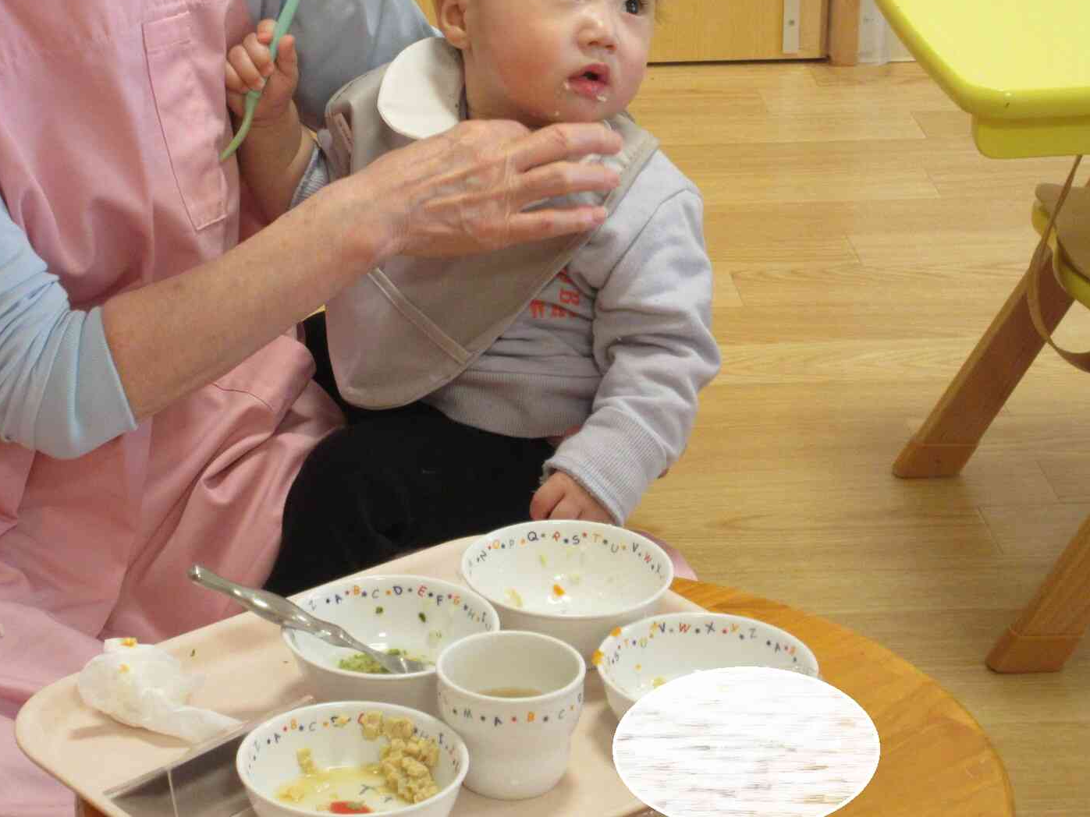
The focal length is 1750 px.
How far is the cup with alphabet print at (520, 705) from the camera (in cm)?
96.5
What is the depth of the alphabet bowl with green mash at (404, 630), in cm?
110.7
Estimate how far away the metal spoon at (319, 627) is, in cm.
105.7
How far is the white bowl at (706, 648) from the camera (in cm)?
106.3
